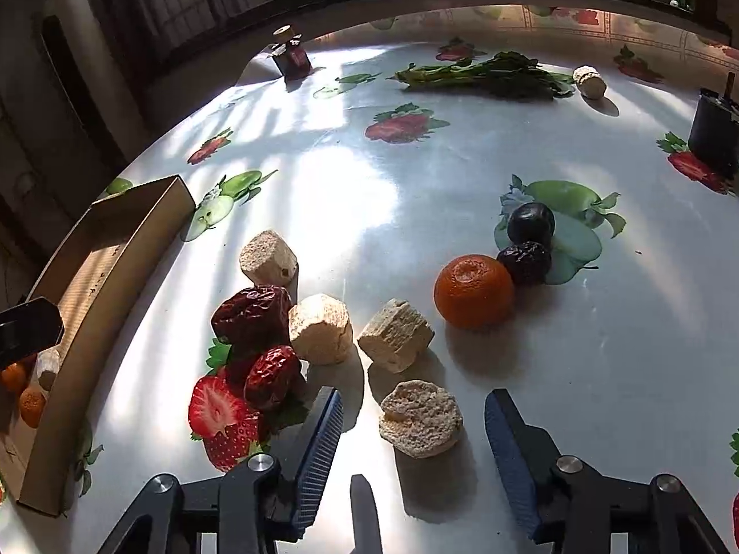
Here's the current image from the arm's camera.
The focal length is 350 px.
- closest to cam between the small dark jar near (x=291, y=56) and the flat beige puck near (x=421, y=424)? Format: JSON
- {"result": "flat beige puck"}
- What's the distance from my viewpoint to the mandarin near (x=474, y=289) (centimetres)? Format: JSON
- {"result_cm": 13.6}
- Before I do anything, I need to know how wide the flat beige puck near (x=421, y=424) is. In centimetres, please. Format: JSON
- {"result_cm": 2.8}
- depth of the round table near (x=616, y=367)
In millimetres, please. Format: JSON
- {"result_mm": 130}
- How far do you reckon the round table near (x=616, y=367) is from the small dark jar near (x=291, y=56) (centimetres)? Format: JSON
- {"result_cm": 63.2}
